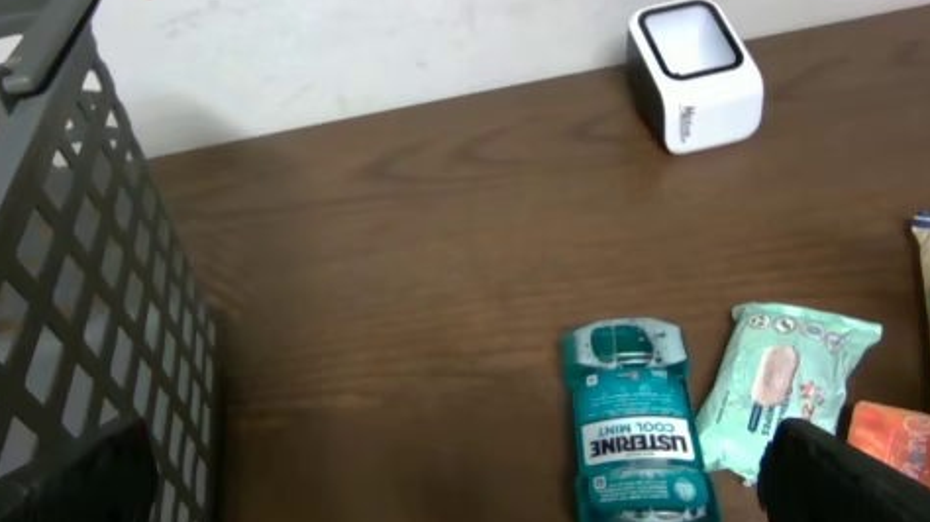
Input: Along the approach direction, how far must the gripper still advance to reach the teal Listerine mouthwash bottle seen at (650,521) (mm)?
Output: 147 mm
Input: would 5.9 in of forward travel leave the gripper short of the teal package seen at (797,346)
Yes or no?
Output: yes
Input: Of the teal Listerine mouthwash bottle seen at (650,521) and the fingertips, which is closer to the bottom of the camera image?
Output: the teal Listerine mouthwash bottle seen at (650,521)
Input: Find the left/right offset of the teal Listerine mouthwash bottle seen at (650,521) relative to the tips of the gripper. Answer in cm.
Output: 9.8 cm right
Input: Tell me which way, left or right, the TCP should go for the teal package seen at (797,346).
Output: right
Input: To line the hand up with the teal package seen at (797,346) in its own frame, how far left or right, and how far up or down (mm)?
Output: 204 mm right; 155 mm down
